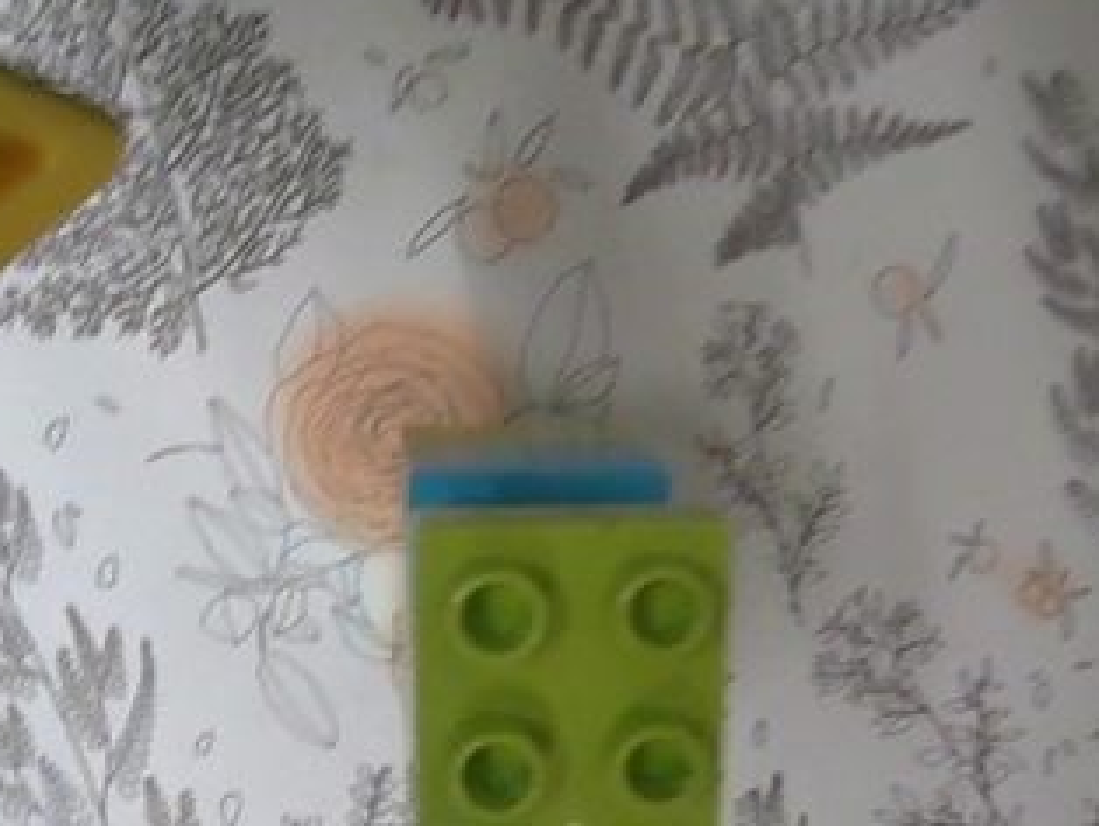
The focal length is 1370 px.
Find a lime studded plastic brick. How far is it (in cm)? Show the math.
Pixel: (565, 624)
Endpoints: (421, 806), (719, 806)
Apparent span = 719 - 421 = 298 px
True span: about 3.0 cm
Depth = focal length * true span / apparent span = 1370 * 3.0 / 298 = 13.8 cm
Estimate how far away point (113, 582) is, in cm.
23.3
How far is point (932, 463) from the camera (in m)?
0.248
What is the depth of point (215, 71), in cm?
21.8
